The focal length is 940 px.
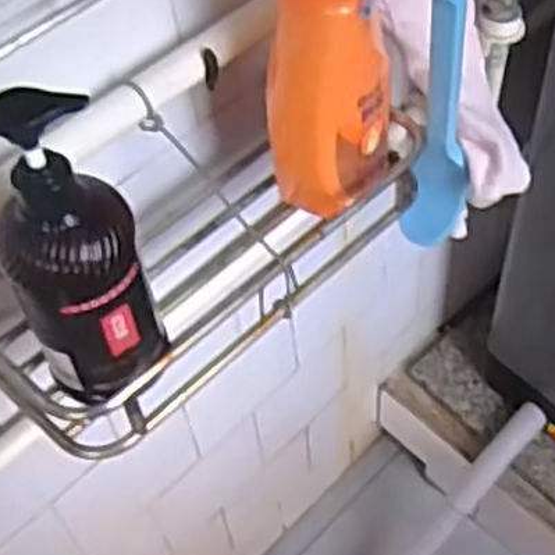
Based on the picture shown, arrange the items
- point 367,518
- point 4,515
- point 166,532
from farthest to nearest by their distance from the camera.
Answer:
point 367,518, point 166,532, point 4,515

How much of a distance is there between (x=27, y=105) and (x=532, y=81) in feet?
1.803

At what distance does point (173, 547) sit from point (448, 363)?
0.453 meters

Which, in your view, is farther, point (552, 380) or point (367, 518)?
point (367, 518)

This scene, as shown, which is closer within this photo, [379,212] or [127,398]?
[127,398]

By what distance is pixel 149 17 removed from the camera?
0.598 metres

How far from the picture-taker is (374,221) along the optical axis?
65.2cm

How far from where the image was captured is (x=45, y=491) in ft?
2.717

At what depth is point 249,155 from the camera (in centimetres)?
71.1

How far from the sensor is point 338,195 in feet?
2.068

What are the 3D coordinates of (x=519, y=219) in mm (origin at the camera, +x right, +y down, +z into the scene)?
(269, -65, 1017)

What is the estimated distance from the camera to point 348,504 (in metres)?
1.397

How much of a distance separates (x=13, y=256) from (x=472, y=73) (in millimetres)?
378

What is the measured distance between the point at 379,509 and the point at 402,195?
2.770ft

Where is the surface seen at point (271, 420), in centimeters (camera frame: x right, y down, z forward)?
(-0.4, 16.7, 110.9)

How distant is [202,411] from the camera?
979mm

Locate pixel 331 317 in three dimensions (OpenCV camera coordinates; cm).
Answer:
(6.4, 4.6, 107.8)

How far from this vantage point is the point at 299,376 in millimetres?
1095

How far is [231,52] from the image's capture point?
0.617m

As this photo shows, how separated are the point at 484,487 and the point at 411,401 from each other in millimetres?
155

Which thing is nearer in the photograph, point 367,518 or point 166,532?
point 166,532

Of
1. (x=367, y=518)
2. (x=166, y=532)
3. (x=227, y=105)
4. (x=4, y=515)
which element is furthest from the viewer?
(x=367, y=518)

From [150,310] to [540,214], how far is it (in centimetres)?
55.8
